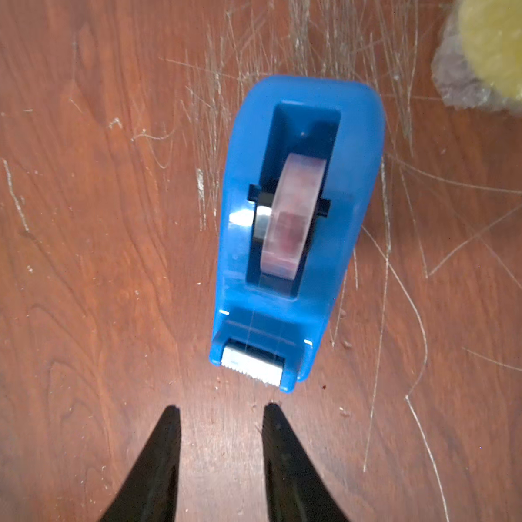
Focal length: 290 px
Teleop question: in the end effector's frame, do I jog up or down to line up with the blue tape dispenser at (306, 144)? up
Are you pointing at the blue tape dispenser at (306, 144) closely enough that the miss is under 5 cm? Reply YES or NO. NO
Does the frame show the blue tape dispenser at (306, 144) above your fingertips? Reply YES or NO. YES
